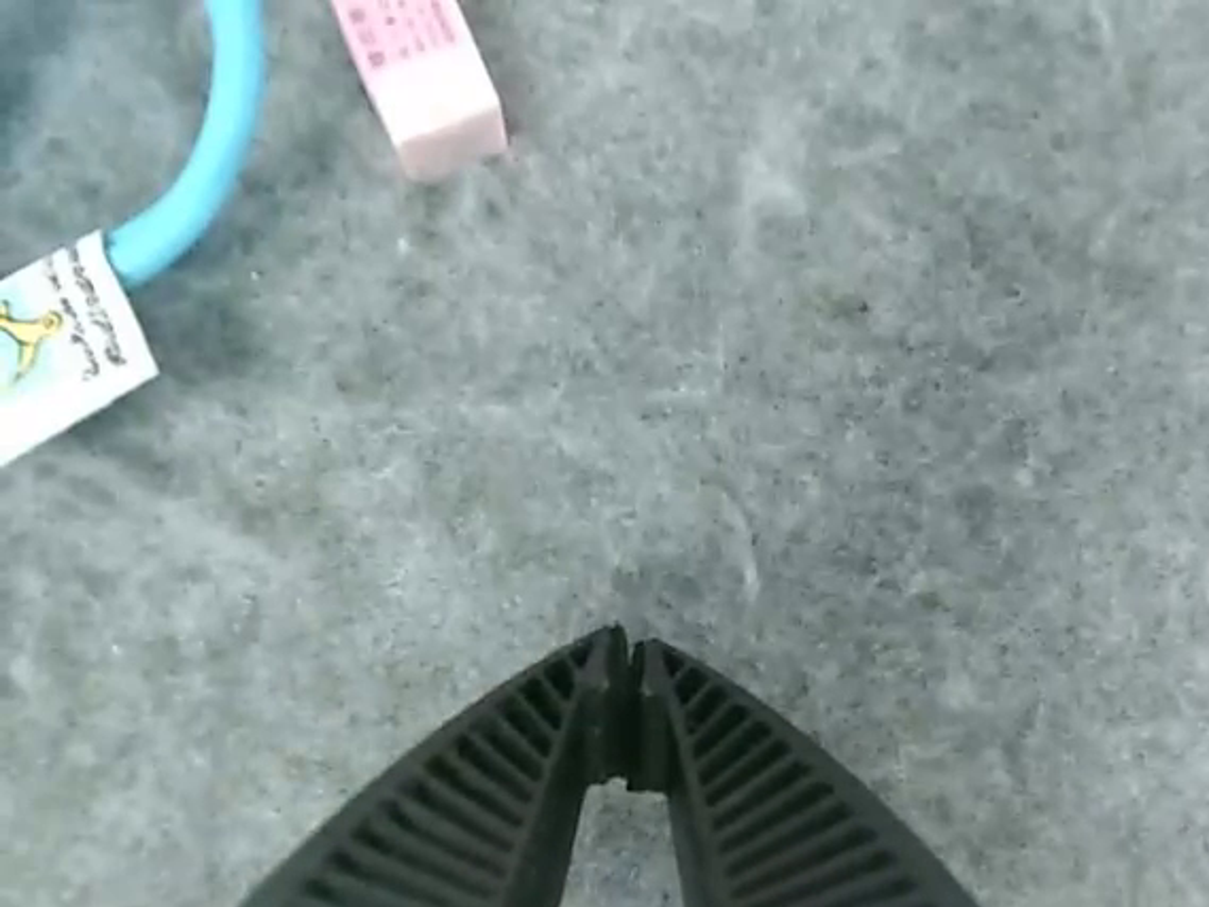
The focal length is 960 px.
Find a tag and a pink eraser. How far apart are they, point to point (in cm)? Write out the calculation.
Tag: at (62, 340), depth: about 12.2 cm
Pink eraser: at (417, 75), depth: about 13.0 cm
Difference across the image: about 5.7 cm
Depth difference = 13.0 - 12.2 = 0.8 cm
Straight-line distance = sqrt(difference across the image^2 + depth difference^2) = sqrt(5.7^2 + 0.8^2) = 5.8 cm
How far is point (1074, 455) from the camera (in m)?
0.144
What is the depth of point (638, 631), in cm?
13.7
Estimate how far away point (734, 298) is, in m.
0.142
